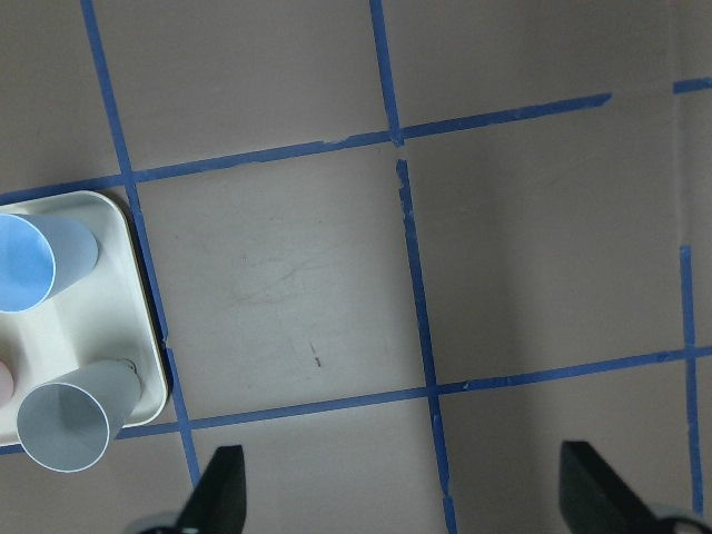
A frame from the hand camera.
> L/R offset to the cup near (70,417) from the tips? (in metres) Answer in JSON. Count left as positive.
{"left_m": 0.270}
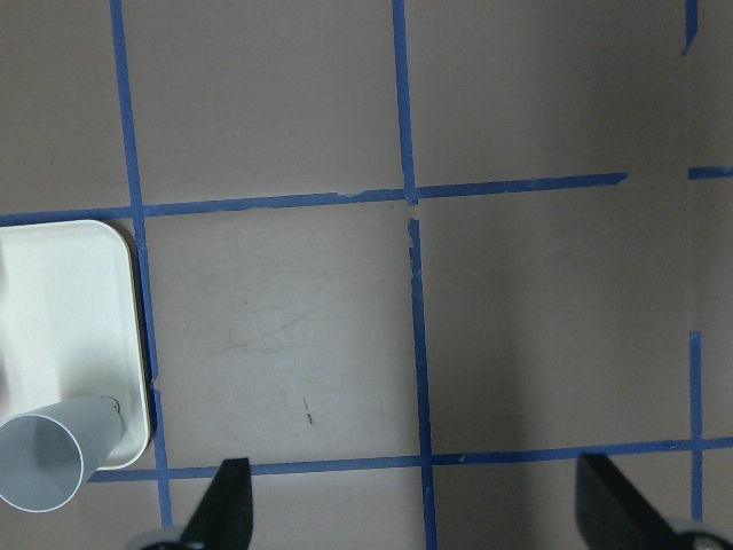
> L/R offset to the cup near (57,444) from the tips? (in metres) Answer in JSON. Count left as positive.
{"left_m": 0.282}
